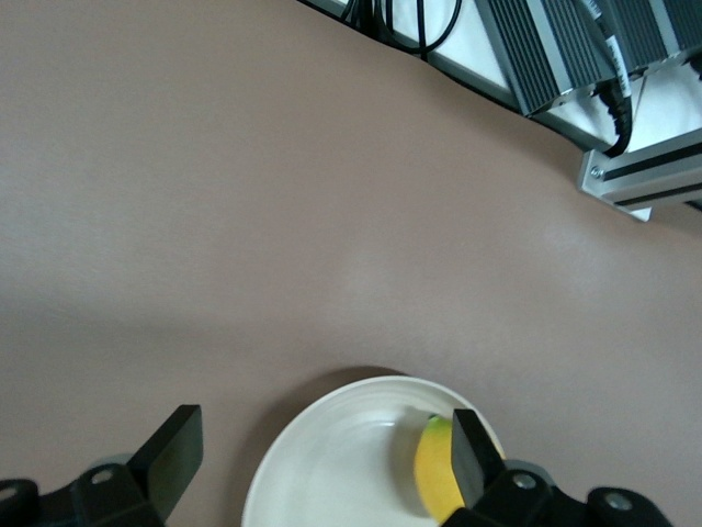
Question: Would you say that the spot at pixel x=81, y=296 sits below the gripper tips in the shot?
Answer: No.

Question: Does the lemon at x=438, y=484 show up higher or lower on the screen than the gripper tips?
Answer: The lemon at x=438, y=484 is lower in the photo.

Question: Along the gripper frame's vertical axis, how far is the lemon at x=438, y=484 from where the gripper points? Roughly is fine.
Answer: The gripper should go 9 centimeters down.

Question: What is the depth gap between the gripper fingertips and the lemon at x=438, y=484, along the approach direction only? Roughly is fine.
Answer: Roughly 11 centimeters ahead of the tips.

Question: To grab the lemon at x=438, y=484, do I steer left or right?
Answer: For the lemon at x=438, y=484, it's right.

